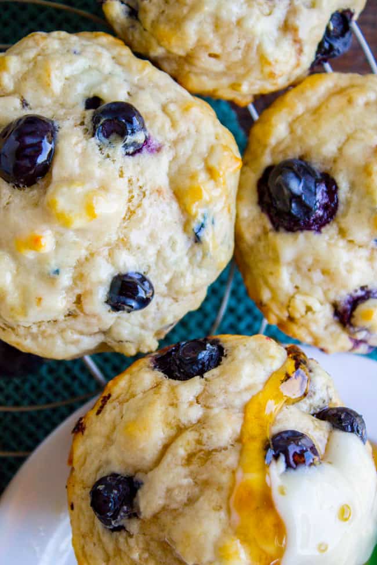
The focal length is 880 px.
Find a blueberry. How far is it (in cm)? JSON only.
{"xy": [297, 196], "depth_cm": 19.5}
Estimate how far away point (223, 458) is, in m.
0.173
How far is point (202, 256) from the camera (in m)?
0.197
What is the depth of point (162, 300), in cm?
20.0
